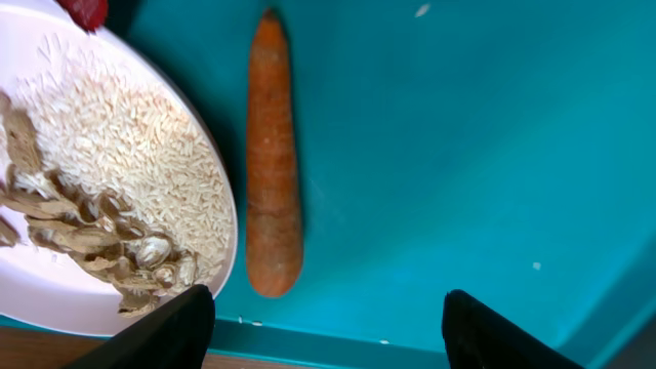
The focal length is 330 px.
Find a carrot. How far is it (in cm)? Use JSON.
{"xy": [274, 234], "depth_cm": 15.2}
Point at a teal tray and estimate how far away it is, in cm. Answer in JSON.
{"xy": [475, 114], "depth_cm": 14.4}
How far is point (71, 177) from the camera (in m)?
0.154
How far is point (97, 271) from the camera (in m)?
0.171
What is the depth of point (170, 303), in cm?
7.8
